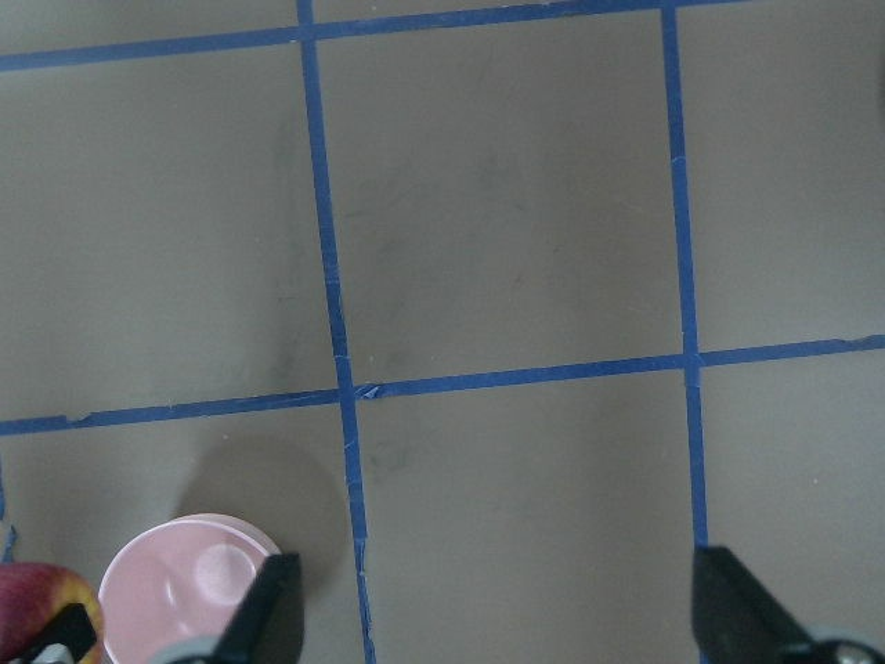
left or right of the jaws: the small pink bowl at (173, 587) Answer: Left.
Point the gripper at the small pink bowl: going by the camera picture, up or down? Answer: Down.
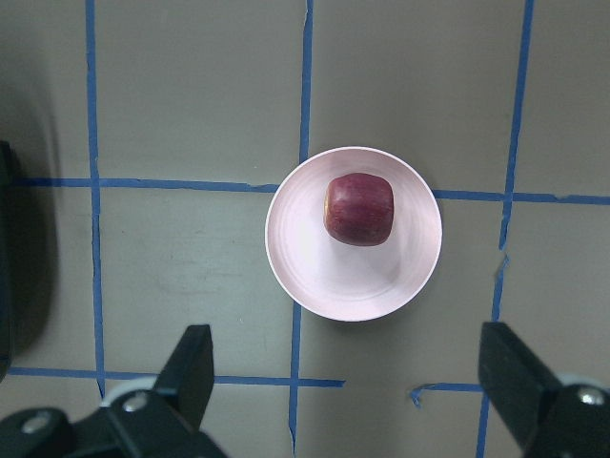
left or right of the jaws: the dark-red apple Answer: Right.
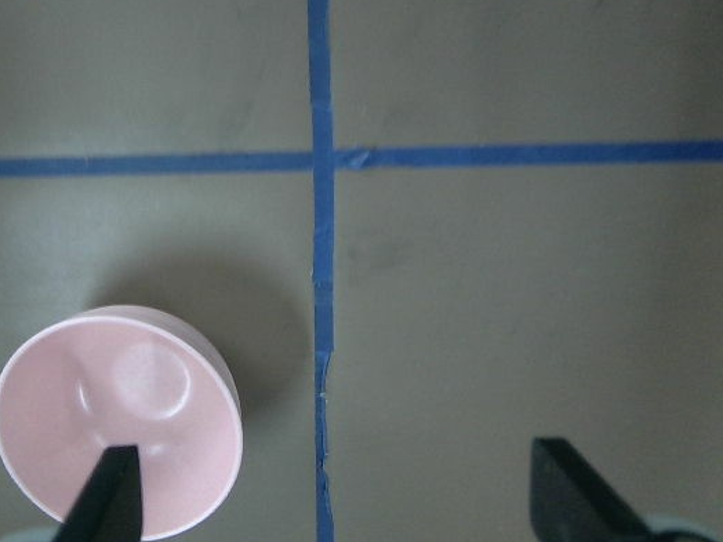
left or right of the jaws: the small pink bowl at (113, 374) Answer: Left.
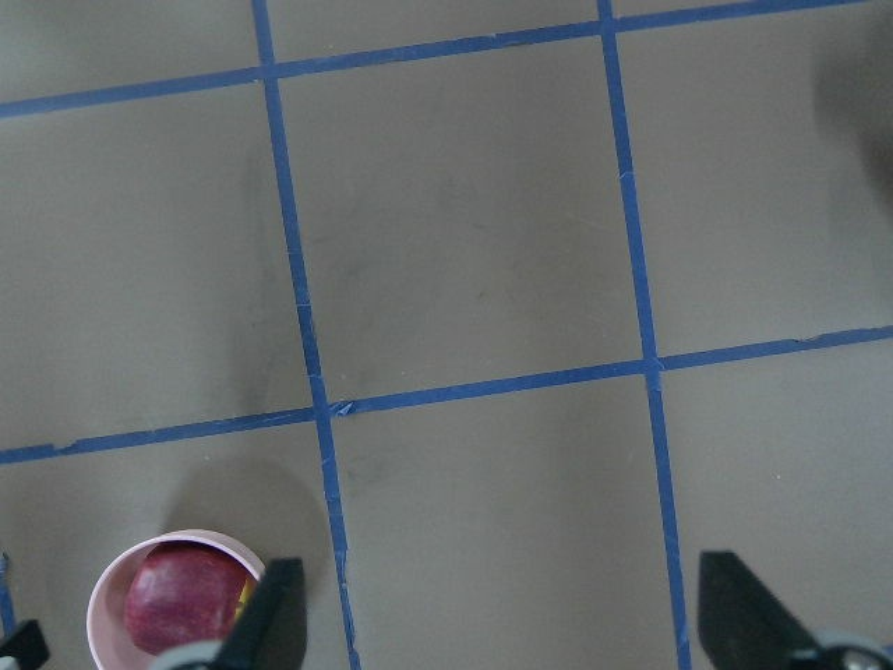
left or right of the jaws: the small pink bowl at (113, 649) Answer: Left.
